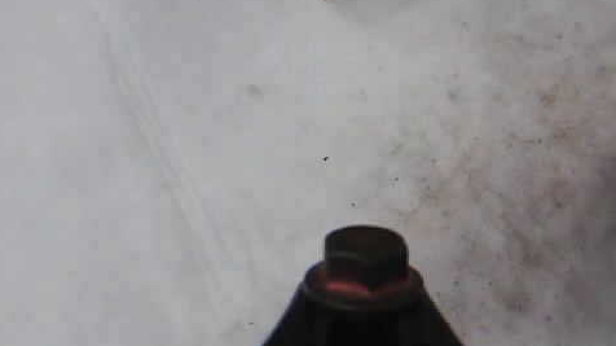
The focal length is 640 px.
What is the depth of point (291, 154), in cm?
31.3
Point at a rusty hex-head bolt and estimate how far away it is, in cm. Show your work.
Pixel: (365, 255)
Edges: (324, 259), (407, 259)
Apparent span = 407 - 324 = 83 px
Physical span ≈ 1.3 cm
Distance from the camera = focal length * physical span / apparent span = 640 * 1.3 / 83 = 10.0 cm
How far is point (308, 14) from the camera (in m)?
0.347
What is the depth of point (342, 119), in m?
0.320
